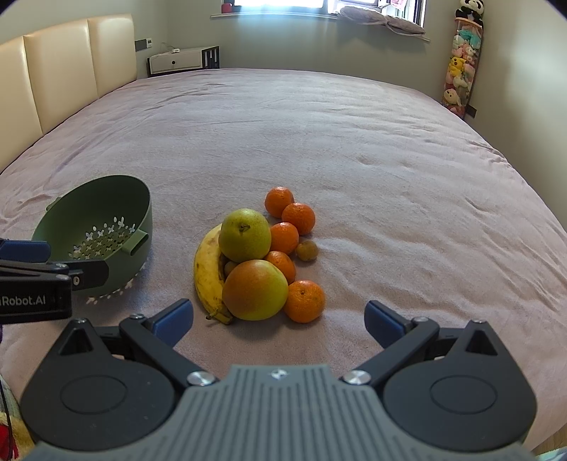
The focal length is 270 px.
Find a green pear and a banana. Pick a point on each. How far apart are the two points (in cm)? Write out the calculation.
Green pear: at (245, 234), depth: about 28.2 cm
Banana: at (207, 270), depth: about 30.0 cm
Gap in the image plane: about 6.2 cm
Depth gap = 30.0 - 28.2 = 1.8 cm
Straight-line distance = sqrt(gap in the image plane^2 + depth gap^2) = sqrt(6.2^2 + 1.8^2) = 6.5 cm
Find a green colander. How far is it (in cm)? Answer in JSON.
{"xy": [103, 227], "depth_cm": 37.5}
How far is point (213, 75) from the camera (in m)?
1.25
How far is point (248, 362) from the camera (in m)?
0.25
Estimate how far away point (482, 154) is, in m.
0.69
